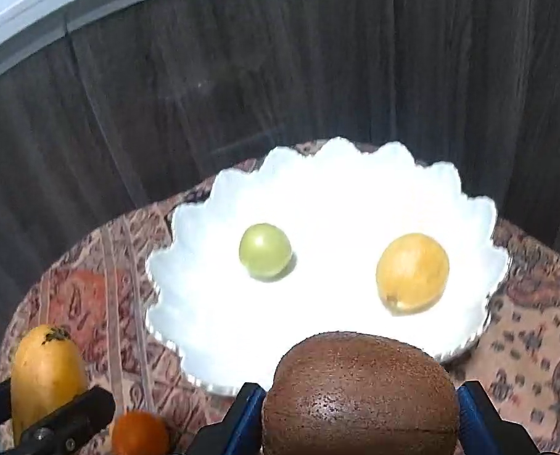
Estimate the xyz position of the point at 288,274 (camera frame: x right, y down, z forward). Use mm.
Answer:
(8, 42, 343)

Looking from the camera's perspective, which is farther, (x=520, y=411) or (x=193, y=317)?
(x=193, y=317)

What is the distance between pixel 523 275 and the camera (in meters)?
0.28

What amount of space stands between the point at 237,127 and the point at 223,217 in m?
0.22

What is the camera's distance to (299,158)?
396 millimetres

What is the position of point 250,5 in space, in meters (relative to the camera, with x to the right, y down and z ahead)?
(-0.053, -0.295, 0.445)

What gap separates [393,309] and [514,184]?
24.5cm

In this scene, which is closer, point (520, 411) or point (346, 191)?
point (520, 411)

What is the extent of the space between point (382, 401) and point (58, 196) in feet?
1.80

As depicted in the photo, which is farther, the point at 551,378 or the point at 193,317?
the point at 193,317

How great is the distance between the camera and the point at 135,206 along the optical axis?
55.4cm

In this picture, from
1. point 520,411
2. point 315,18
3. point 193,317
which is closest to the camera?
point 520,411

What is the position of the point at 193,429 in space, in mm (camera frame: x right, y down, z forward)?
(-72, 148, 255)

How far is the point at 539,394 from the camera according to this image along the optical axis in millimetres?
203

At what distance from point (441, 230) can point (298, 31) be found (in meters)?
0.35

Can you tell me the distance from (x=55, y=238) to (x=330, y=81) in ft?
1.57

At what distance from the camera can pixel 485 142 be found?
415 millimetres

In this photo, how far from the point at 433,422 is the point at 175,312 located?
23.6cm

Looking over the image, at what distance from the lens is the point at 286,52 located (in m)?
0.50

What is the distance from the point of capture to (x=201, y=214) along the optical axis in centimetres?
36.3

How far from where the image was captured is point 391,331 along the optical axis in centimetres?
27.4

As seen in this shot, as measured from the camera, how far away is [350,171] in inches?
14.96

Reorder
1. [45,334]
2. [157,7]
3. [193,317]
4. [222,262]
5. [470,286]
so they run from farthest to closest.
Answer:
[157,7] > [222,262] > [193,317] > [470,286] > [45,334]
